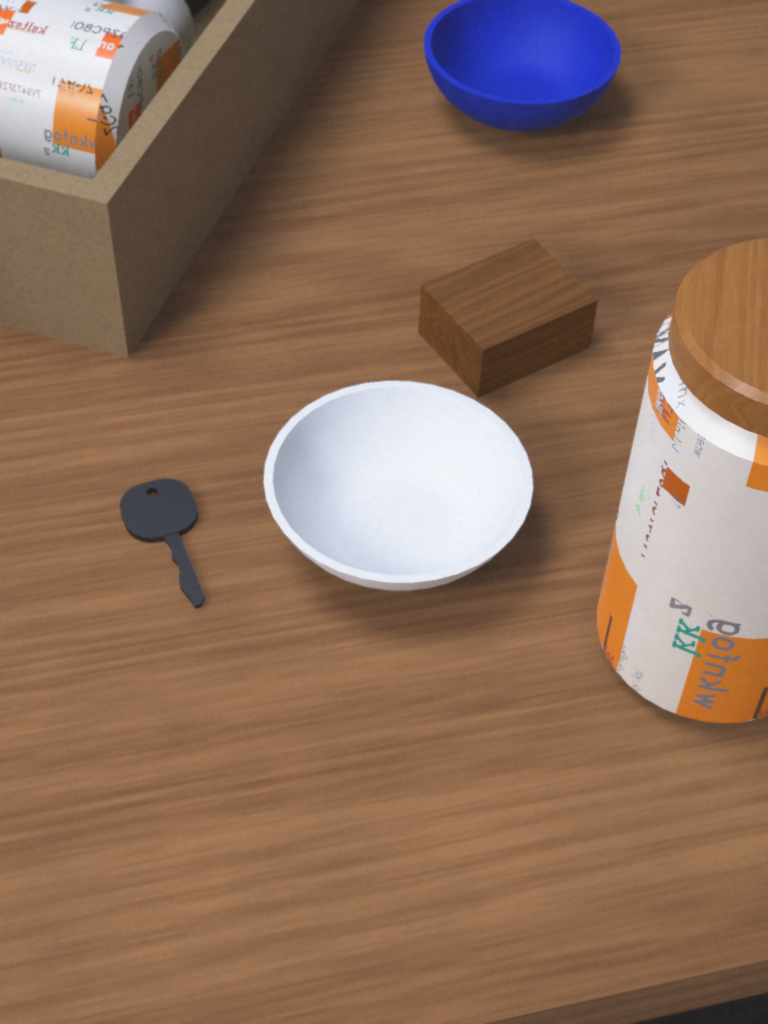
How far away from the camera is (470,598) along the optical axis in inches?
20.95

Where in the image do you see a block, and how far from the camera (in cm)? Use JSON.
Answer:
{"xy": [506, 317], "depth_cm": 58.7}

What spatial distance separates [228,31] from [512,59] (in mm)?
167

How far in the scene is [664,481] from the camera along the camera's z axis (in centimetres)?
43.5

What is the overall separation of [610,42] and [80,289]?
10.87 inches

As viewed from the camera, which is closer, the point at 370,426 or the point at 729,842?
the point at 729,842

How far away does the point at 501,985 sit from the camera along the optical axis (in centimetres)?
44.3

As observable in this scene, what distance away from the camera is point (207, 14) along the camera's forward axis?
29.65 inches

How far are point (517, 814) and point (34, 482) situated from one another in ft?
0.699

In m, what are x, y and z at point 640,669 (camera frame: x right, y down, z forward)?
(0.081, 0.050, 0.493)

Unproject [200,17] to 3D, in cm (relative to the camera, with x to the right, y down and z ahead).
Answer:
(-8.9, -23.9, 75.1)

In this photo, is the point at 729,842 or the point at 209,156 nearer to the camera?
the point at 729,842

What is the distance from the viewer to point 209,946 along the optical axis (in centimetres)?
44.9

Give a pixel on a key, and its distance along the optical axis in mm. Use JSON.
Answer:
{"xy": [164, 524], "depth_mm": 546}

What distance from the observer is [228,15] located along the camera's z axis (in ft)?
2.048

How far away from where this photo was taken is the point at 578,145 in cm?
69.8

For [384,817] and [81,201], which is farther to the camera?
[81,201]

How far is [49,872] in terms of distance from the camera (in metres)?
0.462

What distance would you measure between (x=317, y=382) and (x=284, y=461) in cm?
6.7
